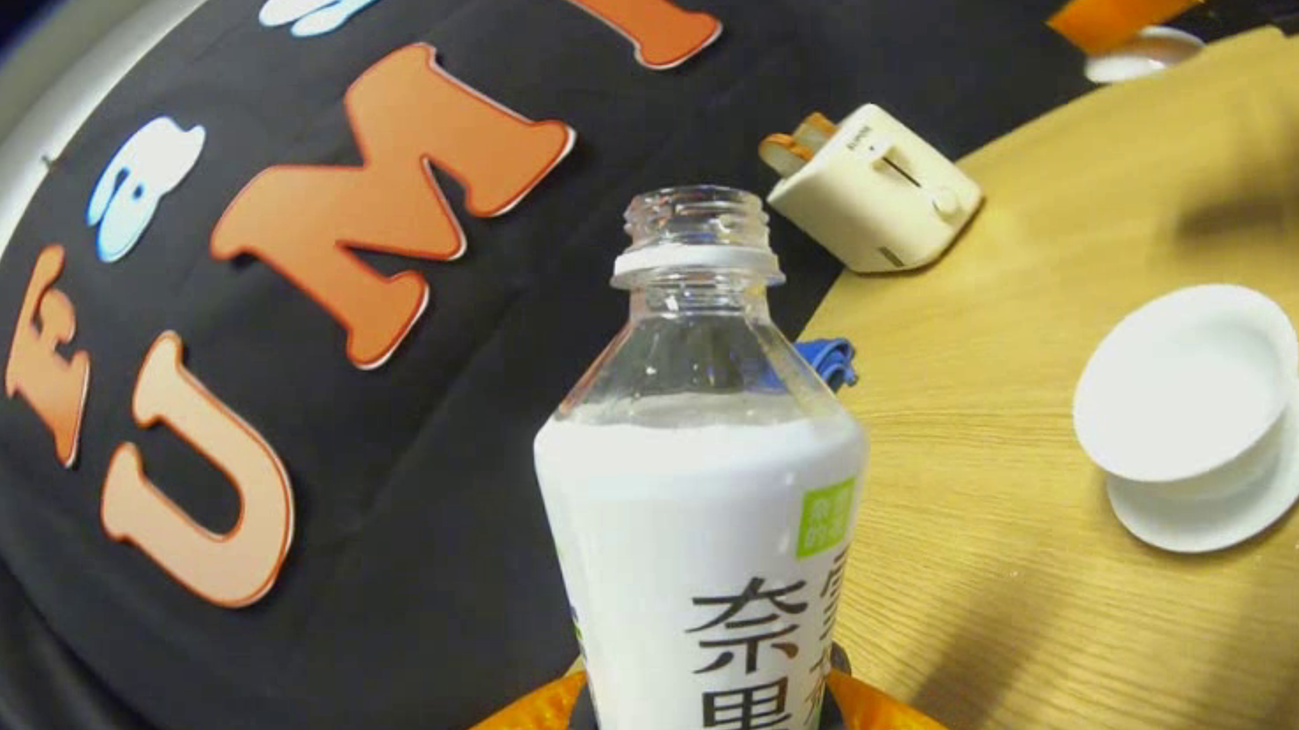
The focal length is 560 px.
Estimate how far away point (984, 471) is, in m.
0.271
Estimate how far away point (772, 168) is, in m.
0.602
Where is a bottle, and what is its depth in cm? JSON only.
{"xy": [697, 443], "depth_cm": 7.9}
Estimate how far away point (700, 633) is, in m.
0.086
